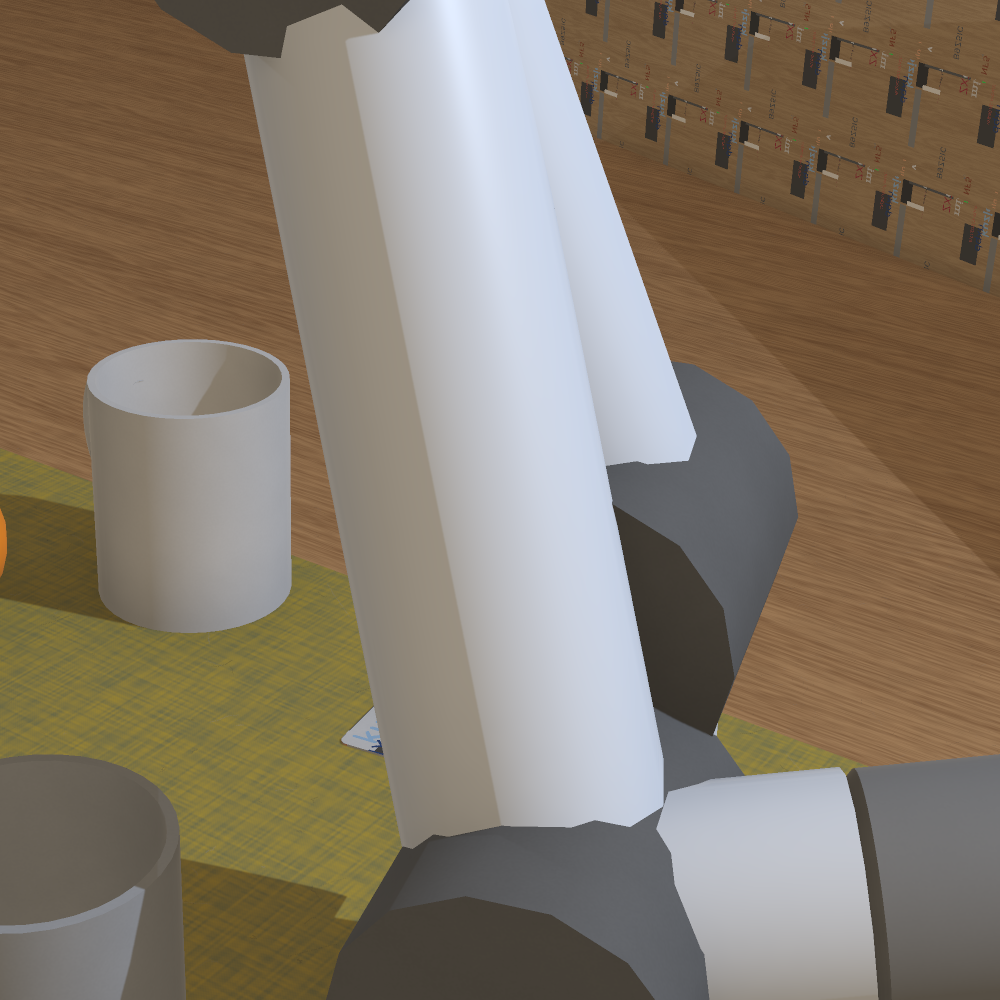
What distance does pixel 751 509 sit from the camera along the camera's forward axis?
0.52 m

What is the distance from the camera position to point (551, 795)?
1.467ft

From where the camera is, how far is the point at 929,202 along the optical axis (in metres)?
3.39

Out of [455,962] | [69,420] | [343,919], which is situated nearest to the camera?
[455,962]

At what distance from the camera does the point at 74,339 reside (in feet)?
9.88

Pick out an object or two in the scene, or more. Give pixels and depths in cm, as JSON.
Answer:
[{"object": "mug", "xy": [190, 483], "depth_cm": 77.3}]

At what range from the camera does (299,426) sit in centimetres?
276.8

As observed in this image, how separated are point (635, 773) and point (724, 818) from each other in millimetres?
22

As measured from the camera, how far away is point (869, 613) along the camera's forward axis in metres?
2.37

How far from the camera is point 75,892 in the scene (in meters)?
0.55

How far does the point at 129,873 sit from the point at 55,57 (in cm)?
411.8

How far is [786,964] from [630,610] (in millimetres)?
87

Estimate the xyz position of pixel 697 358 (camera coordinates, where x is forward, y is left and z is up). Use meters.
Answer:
(3.039, -0.295, 0.212)

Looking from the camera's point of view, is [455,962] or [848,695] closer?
[455,962]

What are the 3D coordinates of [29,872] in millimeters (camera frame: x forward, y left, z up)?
(546, 126, -100)

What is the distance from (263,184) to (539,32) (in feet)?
10.77

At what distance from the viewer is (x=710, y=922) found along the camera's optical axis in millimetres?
446

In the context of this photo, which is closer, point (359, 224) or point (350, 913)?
point (359, 224)
